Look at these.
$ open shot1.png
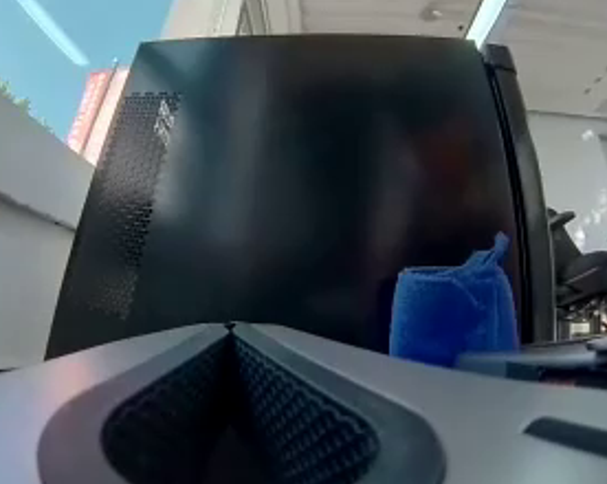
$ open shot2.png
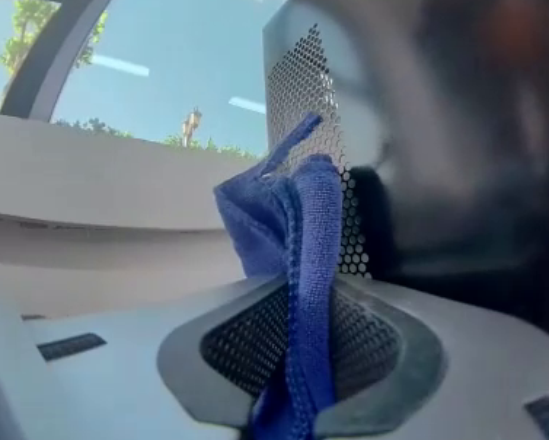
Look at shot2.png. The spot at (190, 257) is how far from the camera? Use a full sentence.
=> Along the camera's viewing axis, the spot at (190, 257) is 25.9 centimetres out.
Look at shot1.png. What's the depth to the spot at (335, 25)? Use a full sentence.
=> The estimated depth of the spot at (335, 25) from the camera is 295.0 centimetres.
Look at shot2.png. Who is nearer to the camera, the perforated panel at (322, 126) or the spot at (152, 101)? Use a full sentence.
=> Of the perforated panel at (322, 126) and the spot at (152, 101), the one in front from the camera's view is the perforated panel at (322, 126).
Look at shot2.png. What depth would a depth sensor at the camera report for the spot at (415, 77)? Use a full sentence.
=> The spot at (415, 77) sits 6.8 centimetres from the camera.
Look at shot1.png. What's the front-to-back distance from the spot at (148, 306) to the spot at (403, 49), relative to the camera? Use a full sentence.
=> The depth of the spot at (403, 49) minus the depth of the spot at (148, 306) comes out to 3.8 centimetres.
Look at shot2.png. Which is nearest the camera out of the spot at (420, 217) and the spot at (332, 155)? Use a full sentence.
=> The spot at (420, 217) and the spot at (332, 155) differ in depth, and the closer of them is the spot at (420, 217).
